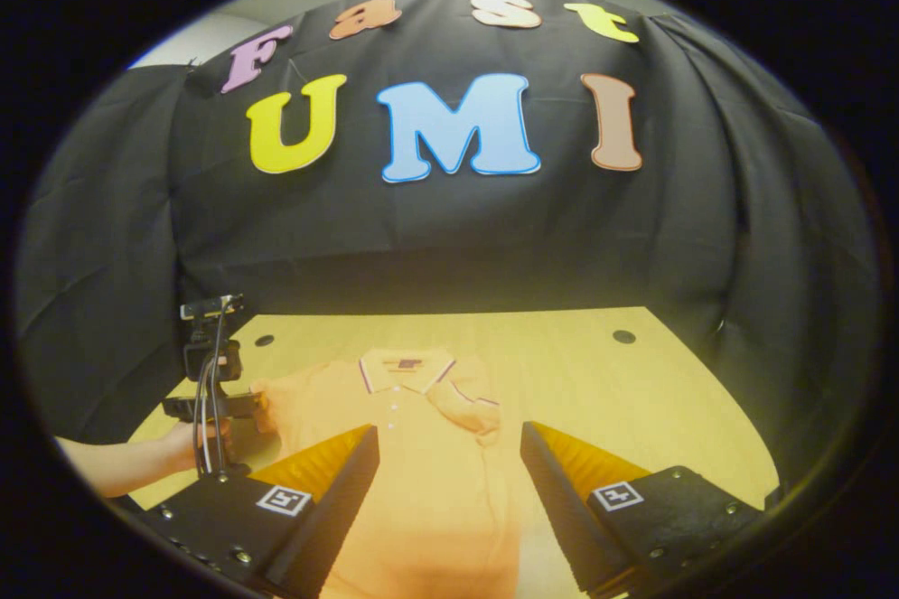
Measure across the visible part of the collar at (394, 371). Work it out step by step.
True size ≈ 15.4 cm
Opposite edges: (361, 372), (448, 371)
Apparent size = √((448 − 361)² + (372 − 371)²) = 87 px
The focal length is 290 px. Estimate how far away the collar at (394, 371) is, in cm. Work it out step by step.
Distance from the camera = focal length × true size / apparent size = 290 × 15.4 / 87 = 51.3 cm
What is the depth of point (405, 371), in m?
0.487
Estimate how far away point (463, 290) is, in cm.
68.5
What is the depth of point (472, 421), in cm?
34.5
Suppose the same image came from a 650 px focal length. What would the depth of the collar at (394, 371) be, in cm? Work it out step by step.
Distance from the camera = focal length × true size / apparent size = 650 × 15.4 / 87 = 115.1 cm
